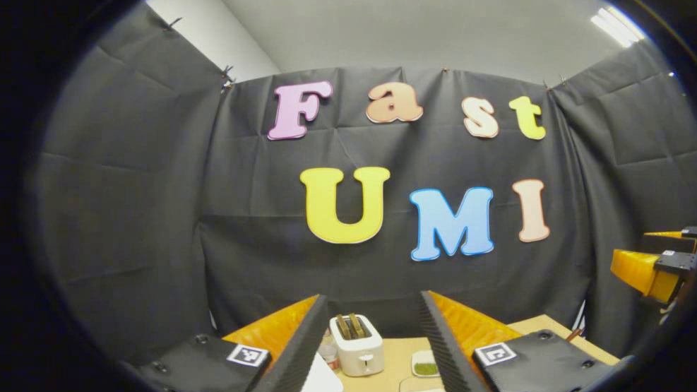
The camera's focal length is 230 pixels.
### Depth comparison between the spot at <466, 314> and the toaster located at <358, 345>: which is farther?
The toaster located at <358, 345>.

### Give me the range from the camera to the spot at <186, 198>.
0.838 m.

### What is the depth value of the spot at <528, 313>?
0.693 m.

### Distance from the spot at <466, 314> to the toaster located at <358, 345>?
0.568 m.

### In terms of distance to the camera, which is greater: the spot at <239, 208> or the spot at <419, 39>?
The spot at <419, 39>.

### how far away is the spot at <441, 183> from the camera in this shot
0.855 m.

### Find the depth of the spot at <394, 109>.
0.928 m.

